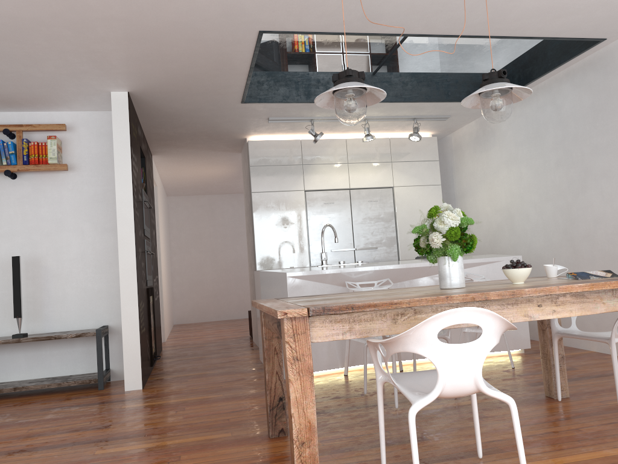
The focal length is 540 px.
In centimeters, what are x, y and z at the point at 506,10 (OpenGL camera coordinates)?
(131, 147, -357)

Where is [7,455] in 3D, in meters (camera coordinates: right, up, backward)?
(-1.63, -1.21, -2.89)

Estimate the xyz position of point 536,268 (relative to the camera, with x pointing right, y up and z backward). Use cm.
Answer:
(228, -37, -537)

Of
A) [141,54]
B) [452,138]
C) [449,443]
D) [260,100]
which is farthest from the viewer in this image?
[452,138]

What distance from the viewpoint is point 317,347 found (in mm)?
4361

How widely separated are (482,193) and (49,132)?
15.3ft

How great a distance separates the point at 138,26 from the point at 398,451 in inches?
115

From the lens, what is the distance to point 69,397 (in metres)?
4.28

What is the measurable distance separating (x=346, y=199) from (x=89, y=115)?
9.83 feet

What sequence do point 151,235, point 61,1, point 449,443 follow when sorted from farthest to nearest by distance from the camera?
point 151,235
point 61,1
point 449,443

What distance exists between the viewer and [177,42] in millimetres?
3695

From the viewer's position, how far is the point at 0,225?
4.79 m

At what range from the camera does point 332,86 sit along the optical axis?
208 inches

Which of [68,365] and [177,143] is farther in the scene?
[177,143]

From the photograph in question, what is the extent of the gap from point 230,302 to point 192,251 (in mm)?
1266

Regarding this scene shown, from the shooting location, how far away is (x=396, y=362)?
462 centimetres

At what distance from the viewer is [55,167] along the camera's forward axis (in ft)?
15.7

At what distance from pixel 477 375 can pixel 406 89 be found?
3997 millimetres

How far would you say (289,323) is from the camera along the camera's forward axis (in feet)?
7.05

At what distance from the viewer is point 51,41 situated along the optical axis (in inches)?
140

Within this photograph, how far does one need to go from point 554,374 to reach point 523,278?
892 mm

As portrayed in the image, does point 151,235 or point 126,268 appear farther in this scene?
point 151,235

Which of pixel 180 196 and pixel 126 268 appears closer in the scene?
pixel 126 268
